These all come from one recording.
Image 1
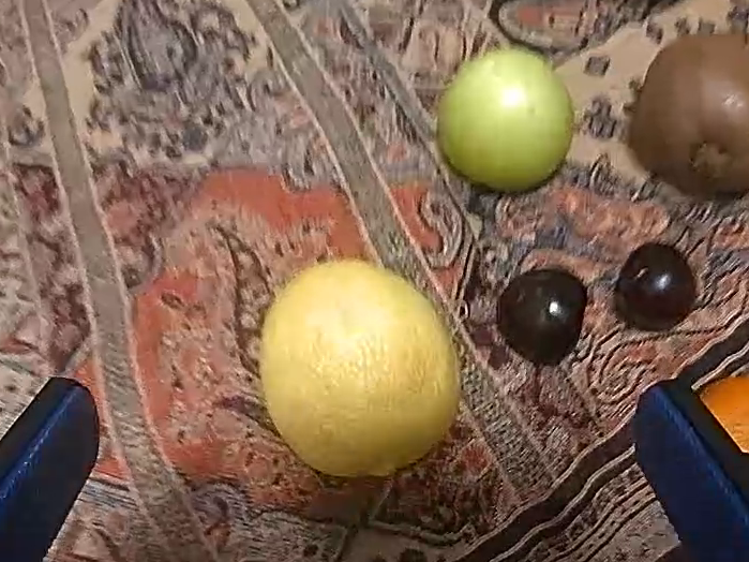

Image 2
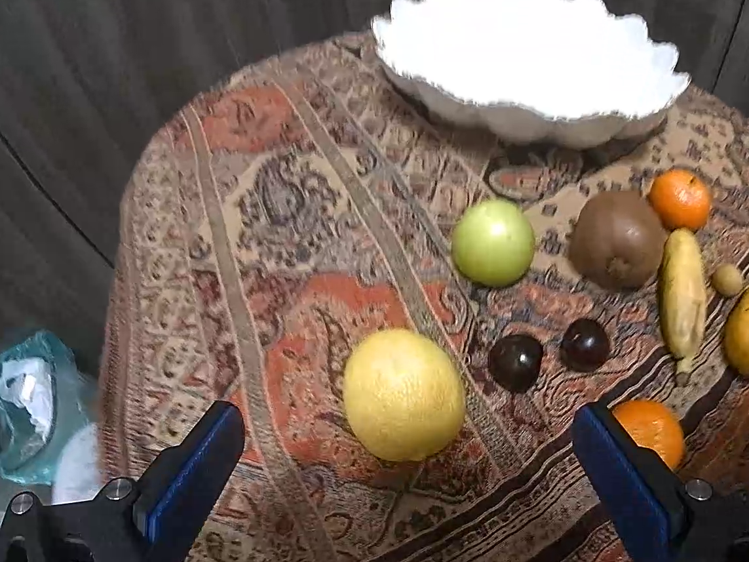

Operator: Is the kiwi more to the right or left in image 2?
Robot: Right.
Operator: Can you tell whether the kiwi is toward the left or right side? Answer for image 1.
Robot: Right.
